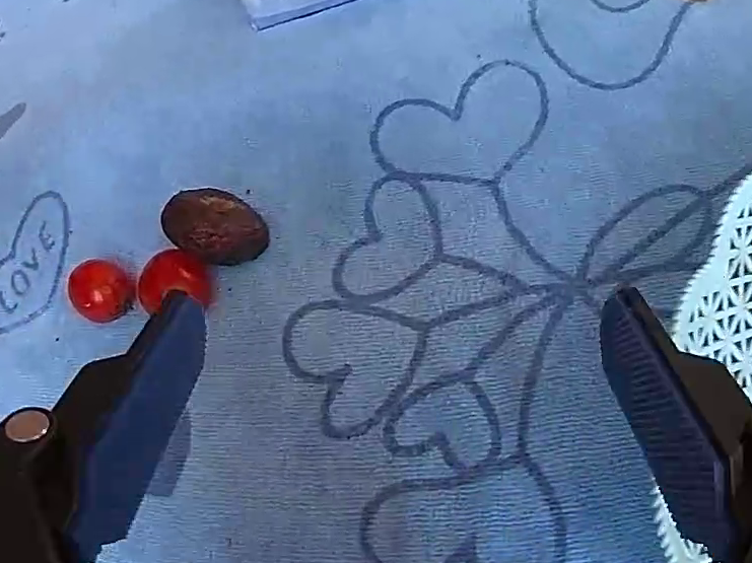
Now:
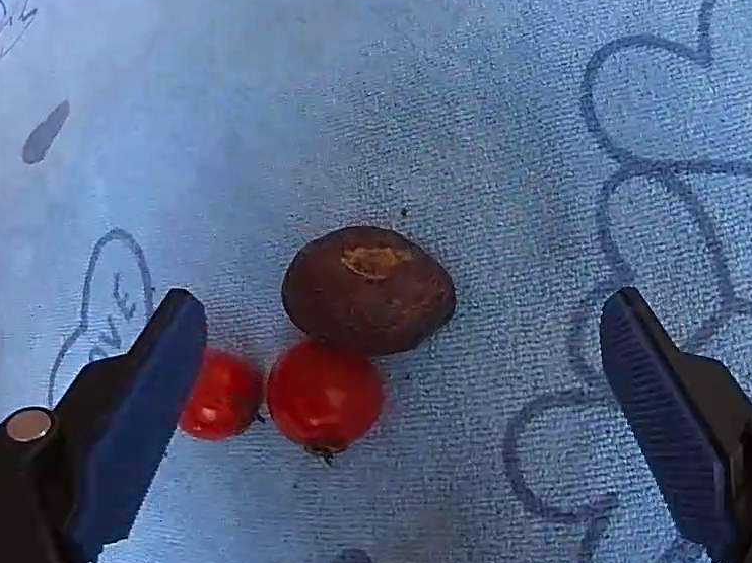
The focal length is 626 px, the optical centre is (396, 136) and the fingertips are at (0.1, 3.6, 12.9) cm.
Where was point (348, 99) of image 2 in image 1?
[225, 122]
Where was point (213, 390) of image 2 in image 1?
[100, 282]
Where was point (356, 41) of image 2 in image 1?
[239, 88]
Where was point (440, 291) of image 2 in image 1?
[259, 236]
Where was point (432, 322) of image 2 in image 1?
[251, 252]
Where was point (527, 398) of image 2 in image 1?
[302, 303]
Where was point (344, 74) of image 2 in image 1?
[226, 107]
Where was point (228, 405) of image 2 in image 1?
[110, 293]
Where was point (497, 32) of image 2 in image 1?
[329, 90]
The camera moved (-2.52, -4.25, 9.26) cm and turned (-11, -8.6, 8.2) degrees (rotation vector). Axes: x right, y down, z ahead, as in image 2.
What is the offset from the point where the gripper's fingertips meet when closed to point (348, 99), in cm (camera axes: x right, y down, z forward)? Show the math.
Match in image 1: (225, 122)
Lens distortion: small
With the camera's turn undone = (225, 122) rotated by (11, 8.6, -8.2) degrees = (312, 20)
Disparity in y = 20 − 99 = -79 px
Pixels from centre = 20 − 136 = -116 px
Depth = (focal length × move down − pixels from centre × move ahead) ÷ disparity = (626 × (-4.25) − (-116) × 9.26) ÷ (-79) = (-2660.5 − (-1074.16)) ÷ (-79) = -1586.34 ÷ (-79) = 20.1 cm
Right of the camera = (x − centre x) × depth ÷ focal length = (348 − 396) × 20.1 ÷ 626 = -1.5 cm
Down from the camera = (y − centre y) × depth ÷ focal length = (99 − 136) × 20.1 ÷ 626 = -1.2 cm
Offset = (right, down, depth) − fingertips = (-1.5, -1.2, 20.1) − (0.1, 3.6, 12.9) = (-1.6, -4.8, 7.2) cm
Between the fingers? no
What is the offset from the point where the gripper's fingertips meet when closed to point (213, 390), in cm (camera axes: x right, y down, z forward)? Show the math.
Match in image 1: (100, 282)
Lens distortion: large, but it mostly cancels out here
With the camera's turn undone = (100, 282) rotated by (11, 8.6, -8.2) degrees = (228, 186)
Disparity in y = 186 − 390 = -204 px
Pixels from centre = 186 − 136 = 50 px
Depth = (focal length × move down − pixels from centre × move ahead) ÷ disparity = (626 × (-4.25) − 50 × 9.26) ÷ (-204) = (-2660.5 − 463) ÷ (-204) = -3123.5 ÷ (-204) = 15.3 cm
Right of the camera ≈ -4.9 cm
Down from the camera ≈ 6.8 cm
Offset = (right, down, depth) − fingertips = (-4.9, 6.8, 15.3) − (0.1, 3.6, 12.9) = (-5.0, 3.2, 2.4) cm
Between the fingers? no
